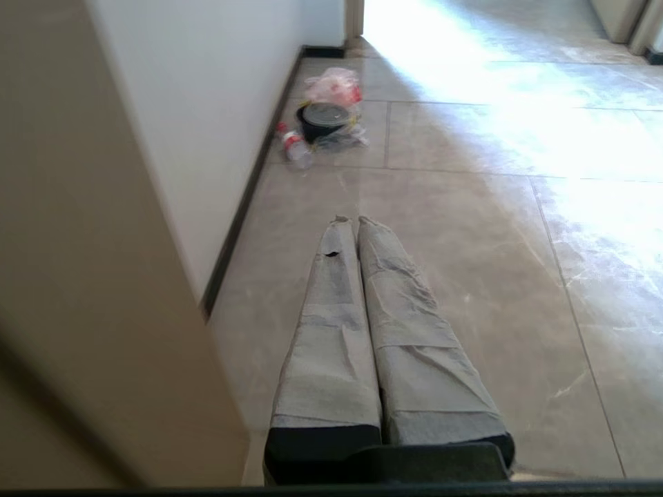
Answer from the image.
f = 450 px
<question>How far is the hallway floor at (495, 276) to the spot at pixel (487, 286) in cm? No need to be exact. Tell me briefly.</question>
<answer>Estimated: 4 centimetres.</answer>
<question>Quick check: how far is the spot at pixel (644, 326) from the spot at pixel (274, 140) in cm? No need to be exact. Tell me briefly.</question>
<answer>Approximately 109 centimetres.</answer>
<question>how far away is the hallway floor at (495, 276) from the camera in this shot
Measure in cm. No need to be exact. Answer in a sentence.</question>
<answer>Its depth is about 103 centimetres.</answer>
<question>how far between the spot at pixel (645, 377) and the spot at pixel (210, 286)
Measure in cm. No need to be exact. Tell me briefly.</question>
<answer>Estimated: 87 centimetres.</answer>
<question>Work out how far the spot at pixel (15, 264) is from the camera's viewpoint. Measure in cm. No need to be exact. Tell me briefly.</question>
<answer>Roughly 22 centimetres from the viewpoint.</answer>
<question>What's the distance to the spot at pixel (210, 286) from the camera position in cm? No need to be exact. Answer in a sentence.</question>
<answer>I'd estimate 97 centimetres.</answer>
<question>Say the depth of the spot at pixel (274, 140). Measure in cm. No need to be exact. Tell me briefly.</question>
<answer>145 centimetres, roughly.</answer>
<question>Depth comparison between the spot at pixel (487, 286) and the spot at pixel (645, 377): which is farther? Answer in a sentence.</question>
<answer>The spot at pixel (487, 286) is the farther one.</answer>
